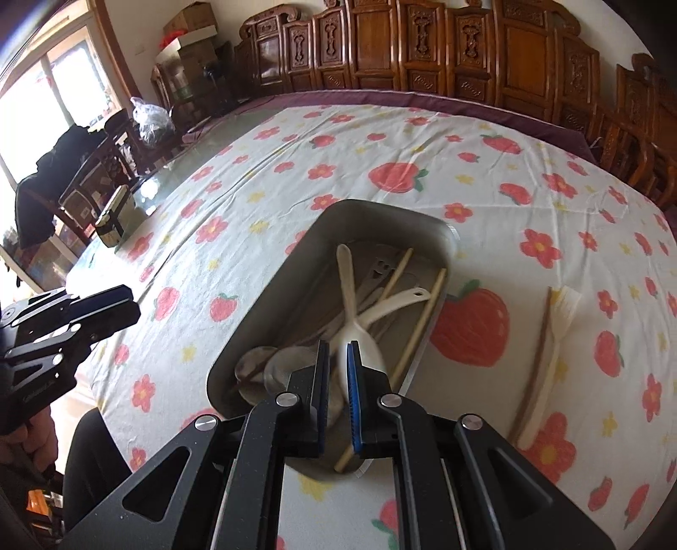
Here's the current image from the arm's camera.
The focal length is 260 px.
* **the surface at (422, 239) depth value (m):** 0.225
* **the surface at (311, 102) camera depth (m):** 0.980
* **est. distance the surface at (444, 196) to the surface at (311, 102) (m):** 1.034
